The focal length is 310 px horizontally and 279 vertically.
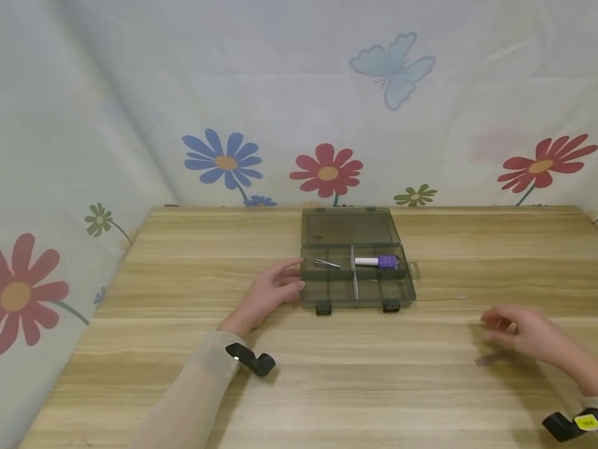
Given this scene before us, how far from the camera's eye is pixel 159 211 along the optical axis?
766 millimetres

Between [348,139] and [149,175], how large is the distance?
1.380 feet

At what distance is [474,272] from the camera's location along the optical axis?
57.4 cm

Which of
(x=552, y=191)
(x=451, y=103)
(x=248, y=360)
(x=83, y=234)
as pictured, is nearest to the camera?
(x=248, y=360)

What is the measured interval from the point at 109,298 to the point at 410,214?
63.9 cm

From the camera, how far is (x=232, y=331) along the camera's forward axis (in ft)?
1.482

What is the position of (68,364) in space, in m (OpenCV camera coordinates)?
(-0.362, 0.244, 0.502)

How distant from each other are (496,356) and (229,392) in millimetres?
411

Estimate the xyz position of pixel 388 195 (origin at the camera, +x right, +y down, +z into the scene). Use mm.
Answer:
(203, -74, 686)

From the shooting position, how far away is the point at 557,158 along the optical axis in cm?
56.6

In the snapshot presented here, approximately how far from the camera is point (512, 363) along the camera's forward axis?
0.447m

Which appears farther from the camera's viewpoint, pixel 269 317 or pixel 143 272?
pixel 143 272

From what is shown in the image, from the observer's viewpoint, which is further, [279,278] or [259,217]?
[259,217]

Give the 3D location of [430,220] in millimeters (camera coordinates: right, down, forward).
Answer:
(300, -11, 681)

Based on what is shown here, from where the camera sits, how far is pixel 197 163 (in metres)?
0.633

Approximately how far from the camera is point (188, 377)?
39.5cm

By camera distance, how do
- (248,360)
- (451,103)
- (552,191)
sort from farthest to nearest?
(552,191) > (451,103) > (248,360)

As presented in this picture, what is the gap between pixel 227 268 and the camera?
0.607 meters

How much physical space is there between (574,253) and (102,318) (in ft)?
2.991

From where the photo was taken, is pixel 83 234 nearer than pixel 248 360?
No

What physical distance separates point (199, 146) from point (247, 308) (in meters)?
0.349

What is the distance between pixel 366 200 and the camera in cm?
70.7

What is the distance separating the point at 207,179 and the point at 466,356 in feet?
1.983
